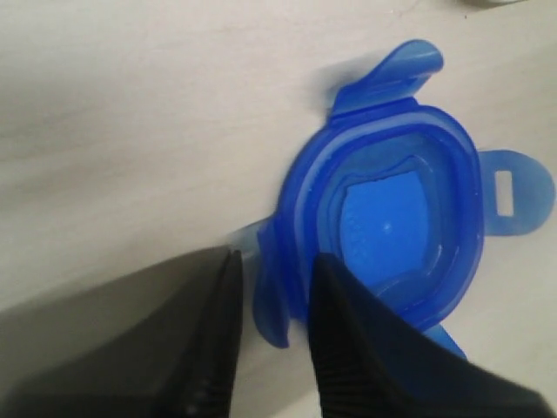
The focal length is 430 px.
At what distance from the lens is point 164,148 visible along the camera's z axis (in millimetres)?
109

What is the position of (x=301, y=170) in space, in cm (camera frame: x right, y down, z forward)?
(0.7, -0.6, 12.1)

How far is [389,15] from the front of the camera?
0.134 metres

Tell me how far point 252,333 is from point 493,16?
0.450 ft

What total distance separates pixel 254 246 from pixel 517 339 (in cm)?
13.6

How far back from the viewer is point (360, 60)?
13.2 cm

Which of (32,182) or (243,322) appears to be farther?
(243,322)

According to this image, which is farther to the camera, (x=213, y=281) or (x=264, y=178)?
(x=264, y=178)

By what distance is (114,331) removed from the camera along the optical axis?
0.358 feet

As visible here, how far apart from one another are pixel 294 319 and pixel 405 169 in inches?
2.30

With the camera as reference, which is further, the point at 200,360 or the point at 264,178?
the point at 264,178

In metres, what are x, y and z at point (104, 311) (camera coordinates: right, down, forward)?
(-0.043, 0.030, 0.108)

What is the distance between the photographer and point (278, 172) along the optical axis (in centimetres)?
12.4

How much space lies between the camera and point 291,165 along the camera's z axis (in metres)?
0.125

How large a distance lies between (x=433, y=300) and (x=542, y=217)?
0.248 ft

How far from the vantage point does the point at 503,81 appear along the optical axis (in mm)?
161

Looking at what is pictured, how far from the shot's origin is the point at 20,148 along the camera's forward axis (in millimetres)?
95
